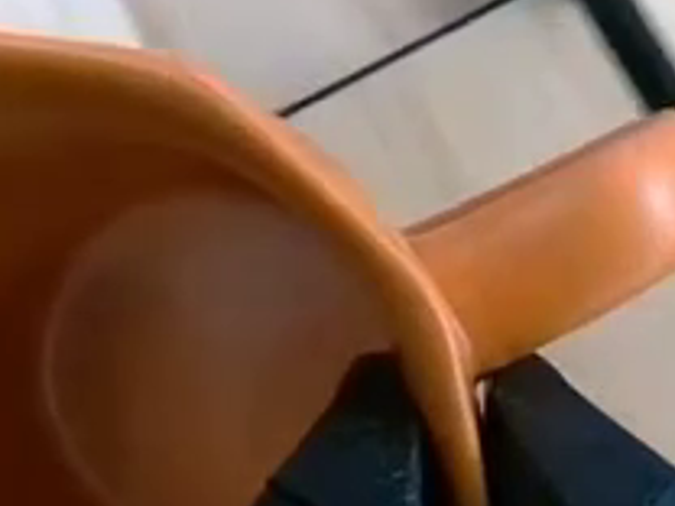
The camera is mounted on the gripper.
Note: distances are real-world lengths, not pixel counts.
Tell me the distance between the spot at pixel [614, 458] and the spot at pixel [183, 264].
~7.1 cm
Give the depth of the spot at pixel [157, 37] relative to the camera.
~28.5 cm
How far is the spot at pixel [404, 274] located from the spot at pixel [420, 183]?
~14.6 cm
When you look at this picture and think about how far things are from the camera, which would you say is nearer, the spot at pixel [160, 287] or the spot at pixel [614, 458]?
the spot at pixel [614, 458]
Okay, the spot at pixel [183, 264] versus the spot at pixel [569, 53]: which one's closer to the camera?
the spot at pixel [183, 264]
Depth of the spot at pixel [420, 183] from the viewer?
~23.2 cm
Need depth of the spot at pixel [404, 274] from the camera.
~8.8 cm
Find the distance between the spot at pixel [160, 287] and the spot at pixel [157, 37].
~16.2 cm
